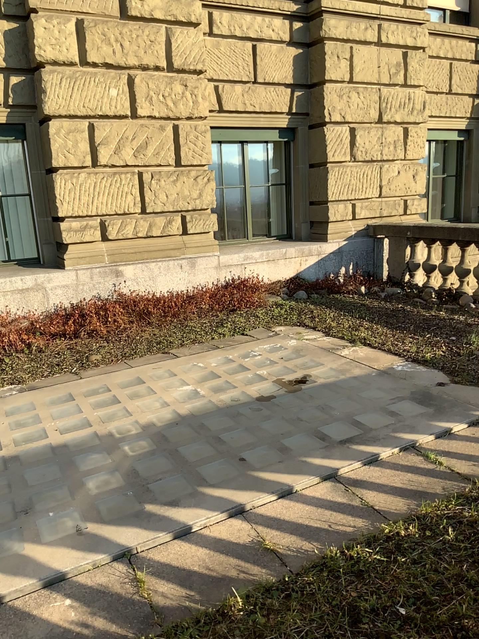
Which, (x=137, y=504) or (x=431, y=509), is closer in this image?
(x=431, y=509)

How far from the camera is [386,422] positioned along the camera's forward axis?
115 inches

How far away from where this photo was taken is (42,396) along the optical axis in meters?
3.64

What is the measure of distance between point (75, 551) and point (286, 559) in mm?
811

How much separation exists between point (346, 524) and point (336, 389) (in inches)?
51.9

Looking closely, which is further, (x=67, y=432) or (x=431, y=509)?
(x=67, y=432)

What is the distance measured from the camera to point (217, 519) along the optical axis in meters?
2.19

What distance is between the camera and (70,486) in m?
2.48

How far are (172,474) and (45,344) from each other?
2.67 m

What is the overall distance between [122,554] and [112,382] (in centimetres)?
192

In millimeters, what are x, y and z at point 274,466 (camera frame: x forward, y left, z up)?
(2559, -174, -747)

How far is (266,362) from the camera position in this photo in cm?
399

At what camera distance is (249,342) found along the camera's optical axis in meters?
4.52

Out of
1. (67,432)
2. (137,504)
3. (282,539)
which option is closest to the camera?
(282,539)

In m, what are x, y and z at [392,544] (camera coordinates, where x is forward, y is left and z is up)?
(1.98, -0.57, -0.87)

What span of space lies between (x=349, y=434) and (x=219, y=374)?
1239mm

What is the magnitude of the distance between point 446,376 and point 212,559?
7.15 feet

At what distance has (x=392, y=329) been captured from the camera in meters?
4.60

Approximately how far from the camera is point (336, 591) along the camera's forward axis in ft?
5.83

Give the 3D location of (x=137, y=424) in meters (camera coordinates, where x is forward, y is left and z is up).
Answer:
(3.10, 0.59, -0.66)

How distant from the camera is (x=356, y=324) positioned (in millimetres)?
4793

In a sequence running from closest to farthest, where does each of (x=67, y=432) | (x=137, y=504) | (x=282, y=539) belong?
(x=282, y=539)
(x=137, y=504)
(x=67, y=432)
